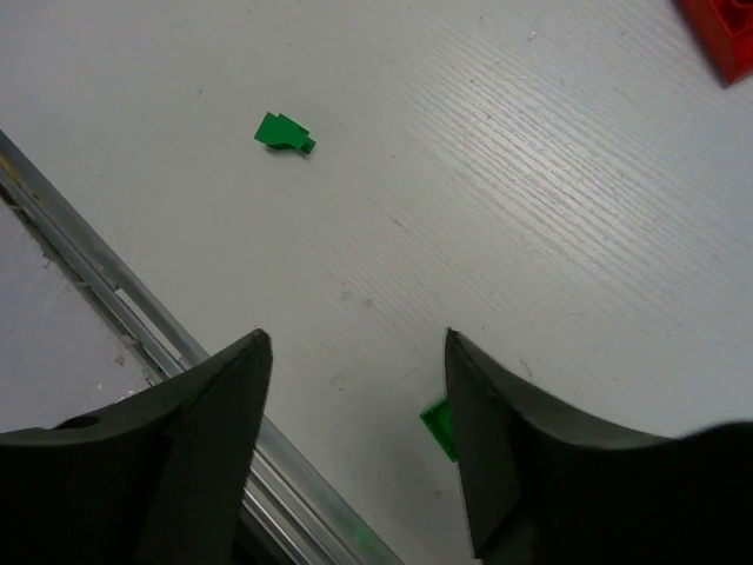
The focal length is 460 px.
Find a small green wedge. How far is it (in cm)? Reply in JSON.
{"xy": [284, 131], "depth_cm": 28.6}
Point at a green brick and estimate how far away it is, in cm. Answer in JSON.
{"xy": [438, 425], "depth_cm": 25.8}
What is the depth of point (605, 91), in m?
0.249
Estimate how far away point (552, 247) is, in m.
0.258
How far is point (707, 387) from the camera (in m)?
0.239
